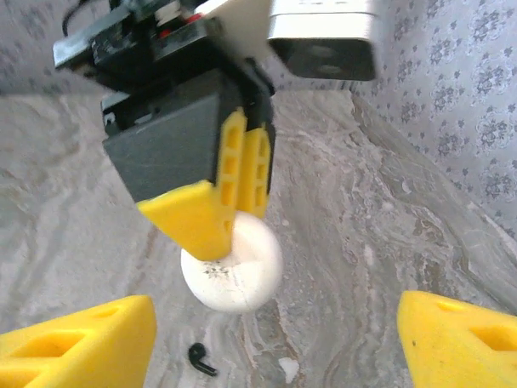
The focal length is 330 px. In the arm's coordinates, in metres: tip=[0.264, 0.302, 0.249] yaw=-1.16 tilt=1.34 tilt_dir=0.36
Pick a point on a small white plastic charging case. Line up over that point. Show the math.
Small white plastic charging case: pixel (236, 283)
Where the gripper would land: below the image
Error right in the image ≈ -0.009 m
Error up in the image ≈ 0.035 m
Image right, in the arm's axes = (cos(yaw), sin(yaw)) = (cos(-1.16), sin(-1.16)) = (0.399, -0.917)
Image up, in the arm's axes = (-sin(yaw), cos(yaw)) = (0.917, 0.399)
Move = error right × image right + error up × image up = -0.009 × (0.399, -0.917) + 0.035 × (0.917, 0.399) = (0.029, 0.022) m
Goal = tip + move = (0.264, 0.302) + (0.029, 0.022) = (0.293, 0.324) m
Length of the move = √(0.029² + 0.022²) = 0.036 m
Already lined up (within 0.02 m)? 0.036 ≥ 0.02, so no
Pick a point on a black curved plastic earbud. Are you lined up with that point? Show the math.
Black curved plastic earbud: pixel (197, 350)
Where the gripper would land: below the image
Error right in the image ≈ -0.024 m
Error up in the image ≈ 0.087 m
Image right, in the arm's axes = (cos(yaw), sin(yaw)) = (cos(-1.16), sin(-1.16)) = (0.399, -0.917)
Image up, in the arm's axes = (-sin(yaw), cos(yaw)) = (0.917, 0.399)
Move = error right × image right + error up × image up = -0.024 × (0.399, -0.917) + 0.087 × (0.917, 0.399) = (0.070, 0.057) m
Goal = tip + move = (0.264, 0.302) + (0.070, 0.057) = (0.334, 0.359) m
Length of the move = √(0.070² + 0.057²) = 0.090 m
Lined up (within 0.02 m)? 0.090 ≥ 0.02, so no
